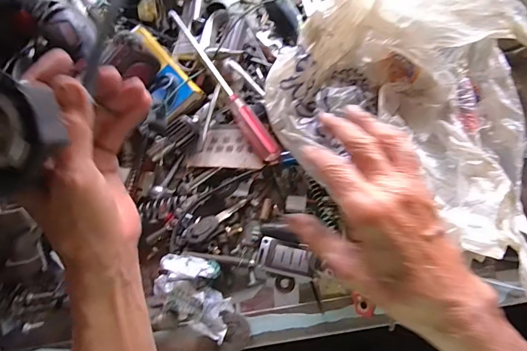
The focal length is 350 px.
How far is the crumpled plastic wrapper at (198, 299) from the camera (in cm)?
31.1
